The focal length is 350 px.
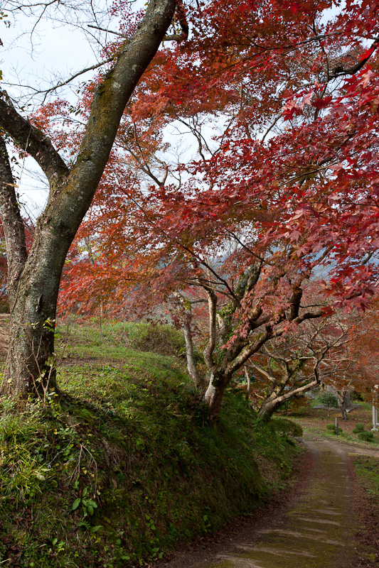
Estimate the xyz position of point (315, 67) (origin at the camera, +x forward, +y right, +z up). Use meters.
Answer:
(5.68, 2.06, 3.54)

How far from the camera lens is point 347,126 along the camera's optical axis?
358 centimetres

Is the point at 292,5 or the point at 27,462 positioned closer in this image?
the point at 27,462

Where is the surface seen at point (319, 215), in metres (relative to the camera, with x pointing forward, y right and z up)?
(2.99, 1.12, 0.59)

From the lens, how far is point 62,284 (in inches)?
269

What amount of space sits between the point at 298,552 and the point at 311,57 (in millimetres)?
8421

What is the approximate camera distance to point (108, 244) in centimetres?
653

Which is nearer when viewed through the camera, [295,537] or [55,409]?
[55,409]

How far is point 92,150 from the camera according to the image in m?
4.19

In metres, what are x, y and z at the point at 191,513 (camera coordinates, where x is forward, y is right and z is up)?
(4.89, 0.03, -3.24)

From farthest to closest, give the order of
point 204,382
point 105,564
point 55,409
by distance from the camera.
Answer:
point 204,382, point 55,409, point 105,564

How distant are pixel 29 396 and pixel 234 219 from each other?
4271mm

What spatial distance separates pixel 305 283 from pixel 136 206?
5921 millimetres

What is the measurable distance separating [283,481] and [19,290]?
8.74 m

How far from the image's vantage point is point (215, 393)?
726 cm

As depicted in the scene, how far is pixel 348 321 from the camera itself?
12906 millimetres

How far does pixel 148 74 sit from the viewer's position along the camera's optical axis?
7.72 metres

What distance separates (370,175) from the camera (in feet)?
9.69

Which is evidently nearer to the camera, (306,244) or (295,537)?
(306,244)

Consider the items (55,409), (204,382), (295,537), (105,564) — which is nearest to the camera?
(105,564)

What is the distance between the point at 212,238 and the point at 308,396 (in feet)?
101

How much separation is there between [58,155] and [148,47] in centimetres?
179

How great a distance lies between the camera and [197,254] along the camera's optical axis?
602 centimetres
